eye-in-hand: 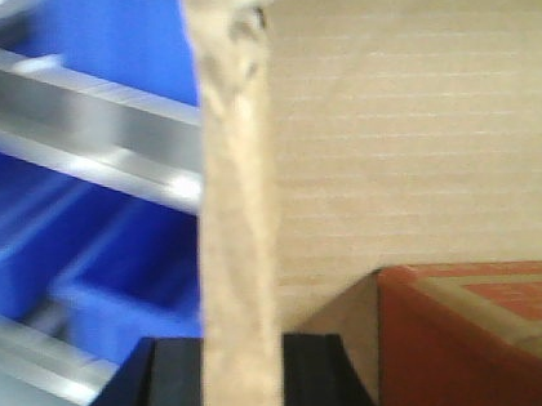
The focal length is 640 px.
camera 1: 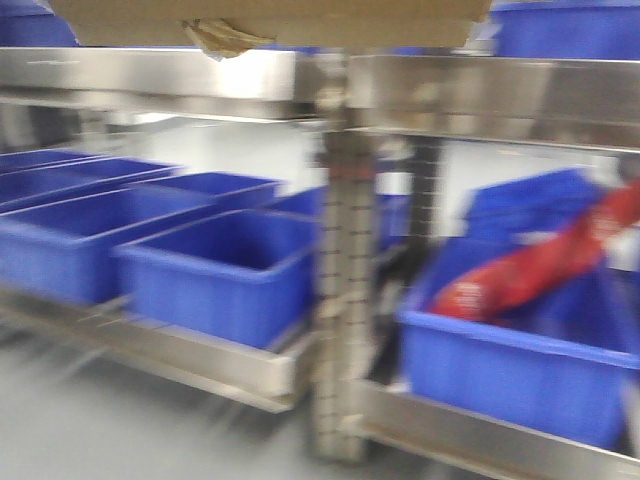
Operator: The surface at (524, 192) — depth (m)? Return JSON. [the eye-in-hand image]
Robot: {"result_m": 0.274}
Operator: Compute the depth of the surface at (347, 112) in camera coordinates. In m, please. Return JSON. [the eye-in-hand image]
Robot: {"result_m": 0.261}
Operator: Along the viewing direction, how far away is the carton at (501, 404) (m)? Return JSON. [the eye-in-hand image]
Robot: {"result_m": 0.165}
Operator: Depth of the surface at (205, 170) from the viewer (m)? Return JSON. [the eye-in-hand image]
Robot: {"result_m": 0.071}
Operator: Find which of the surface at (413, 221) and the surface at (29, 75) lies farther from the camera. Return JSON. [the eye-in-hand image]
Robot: {"result": "surface at (29, 75)"}
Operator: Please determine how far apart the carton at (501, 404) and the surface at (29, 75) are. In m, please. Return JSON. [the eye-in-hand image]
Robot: {"result_m": 0.589}
